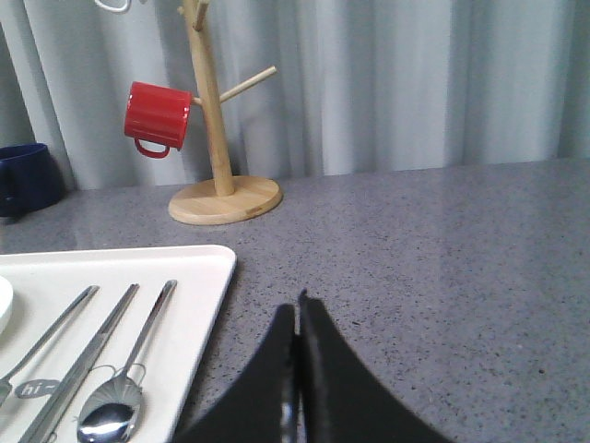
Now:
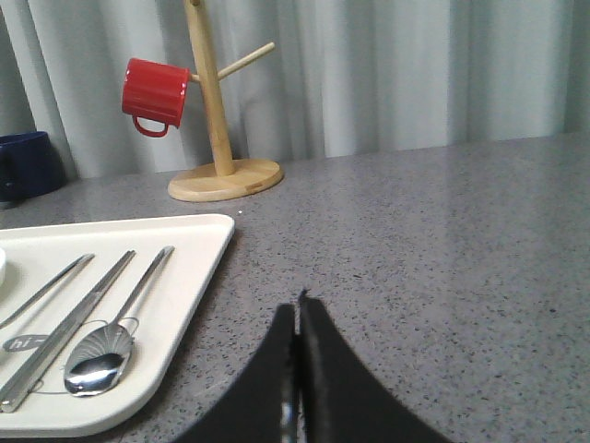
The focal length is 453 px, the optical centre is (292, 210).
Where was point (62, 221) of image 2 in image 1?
[64, 242]
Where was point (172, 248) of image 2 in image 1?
[176, 283]
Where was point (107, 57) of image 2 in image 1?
[107, 71]
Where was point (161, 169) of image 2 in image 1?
[161, 182]
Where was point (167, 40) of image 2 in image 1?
[168, 57]
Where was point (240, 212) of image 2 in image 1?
[240, 240]
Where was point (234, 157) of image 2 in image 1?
[234, 173]
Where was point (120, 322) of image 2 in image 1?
[128, 372]
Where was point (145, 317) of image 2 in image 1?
[151, 363]
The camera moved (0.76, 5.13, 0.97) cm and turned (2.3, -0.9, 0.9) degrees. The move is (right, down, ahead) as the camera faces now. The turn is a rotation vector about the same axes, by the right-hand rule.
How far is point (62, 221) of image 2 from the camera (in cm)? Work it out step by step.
In image 1: (64, 242)
Lens distortion: small
Corrected for the turn = (64, 242) rotated by (-2.3, 0.9, -0.9) degrees = (73, 264)
Parallax in y = 264 - 221 = 43 px
Pixels from centre = 264 - 210 = 54 px
Depth = (focal length × move down - pixels from centre × move ahead) / parallax = (453 × 5.13 - 54 × 0.97) / 43 = (2323.89 - 52.38) / 43 = 2271.51 / 43 = 52.8 cm
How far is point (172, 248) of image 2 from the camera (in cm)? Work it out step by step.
In image 1: (176, 283)
Lens distortion: small
Corrected for the turn = (176, 283) rotated by (-2.3, 0.9, -0.9) degrees = (184, 303)
Parallax in y = 303 - 248 = 55 px
Pixels from centre = 303 - 210 = 93 px
Depth = (focal length × move down - pixels from centre × move ahead) / parallax = (453 × 5.13 - 93 × 0.97) / 55 = (2323.89 - 90.21) / 55 = 2233.68 / 55 = 40.6 cm
